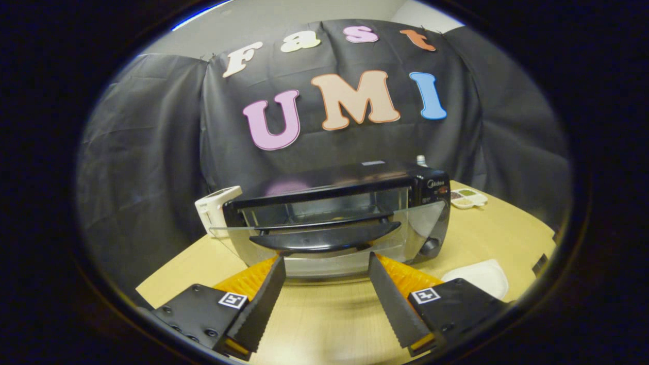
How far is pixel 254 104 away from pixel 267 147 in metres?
0.269

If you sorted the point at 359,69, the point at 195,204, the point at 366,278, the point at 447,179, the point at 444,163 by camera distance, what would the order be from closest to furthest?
1. the point at 447,179
2. the point at 366,278
3. the point at 195,204
4. the point at 359,69
5. the point at 444,163

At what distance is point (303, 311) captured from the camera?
0.193 metres

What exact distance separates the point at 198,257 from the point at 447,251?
68.5 cm

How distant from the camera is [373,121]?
2.129 ft

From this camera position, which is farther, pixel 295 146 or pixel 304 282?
pixel 295 146

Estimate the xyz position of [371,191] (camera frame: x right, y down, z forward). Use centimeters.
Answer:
(5.9, 1.2, 20.3)

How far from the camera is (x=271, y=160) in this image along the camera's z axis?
758 mm

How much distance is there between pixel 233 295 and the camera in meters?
0.061

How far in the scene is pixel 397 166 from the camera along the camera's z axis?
283mm

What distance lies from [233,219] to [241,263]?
0.226 m

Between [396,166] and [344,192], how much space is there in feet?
0.469

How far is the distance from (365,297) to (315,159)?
0.624 meters

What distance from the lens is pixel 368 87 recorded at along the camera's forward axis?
1.992 feet

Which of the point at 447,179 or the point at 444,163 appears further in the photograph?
the point at 444,163

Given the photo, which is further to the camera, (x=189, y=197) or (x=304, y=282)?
(x=189, y=197)

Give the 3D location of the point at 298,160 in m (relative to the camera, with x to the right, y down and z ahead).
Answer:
(-0.114, -0.112, 0.738)

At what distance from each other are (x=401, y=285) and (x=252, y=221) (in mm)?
238

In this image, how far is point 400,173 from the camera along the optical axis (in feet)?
0.728

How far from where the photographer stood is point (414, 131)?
0.640 m

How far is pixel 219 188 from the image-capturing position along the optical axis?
81.2 centimetres

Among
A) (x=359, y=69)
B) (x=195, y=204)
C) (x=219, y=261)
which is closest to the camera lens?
(x=219, y=261)

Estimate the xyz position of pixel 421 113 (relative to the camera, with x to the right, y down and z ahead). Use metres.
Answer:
(0.436, -0.364, 0.609)
